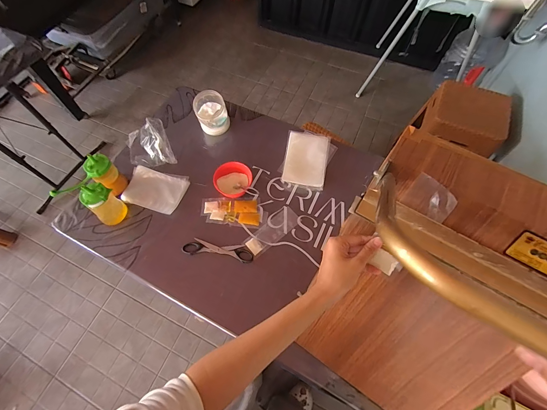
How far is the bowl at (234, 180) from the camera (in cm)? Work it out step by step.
Endpoints: (212, 180), (252, 180)
Real size ≈ 10.9 cm
Apparent size = 252 - 212 = 40 px
Focal length ≈ 280 px
Distance = focal length · real size / apparent size = 280 · 10.9 / 40 = 76.3 cm
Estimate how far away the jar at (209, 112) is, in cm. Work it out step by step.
Endpoints: (203, 90), (220, 135)
Real size ≈ 14.4 cm
Apparent size = √((220 - 203)² + (135 - 90)²) = 48 px
Distance = focal length · real size / apparent size = 280 · 14.4 / 48 = 84.0 cm
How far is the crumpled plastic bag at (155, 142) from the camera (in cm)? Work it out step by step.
Endpoints: (151, 117), (151, 168)
Real size ≈ 15.2 cm
Apparent size = 168 - 117 = 51 px
Distance = focal length · real size / apparent size = 280 · 15.2 / 51 = 83.5 cm
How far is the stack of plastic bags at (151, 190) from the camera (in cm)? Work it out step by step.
Endpoints: (130, 182), (183, 197)
Real size ≈ 15.2 cm
Apparent size = √((183 - 130)² + (197 - 182)²) = 55 px
Distance = focal length · real size / apparent size = 280 · 15.2 / 55 = 77.4 cm
